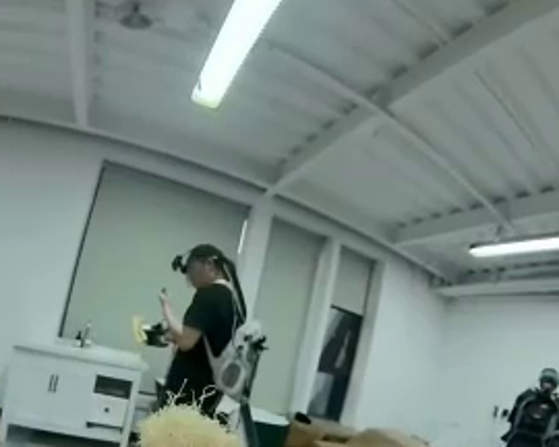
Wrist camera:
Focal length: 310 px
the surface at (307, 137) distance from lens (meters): 2.98
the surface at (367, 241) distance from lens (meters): 4.25
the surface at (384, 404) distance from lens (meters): 3.77
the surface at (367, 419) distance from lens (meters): 3.57
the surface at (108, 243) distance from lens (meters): 2.68
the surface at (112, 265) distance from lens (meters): 2.63
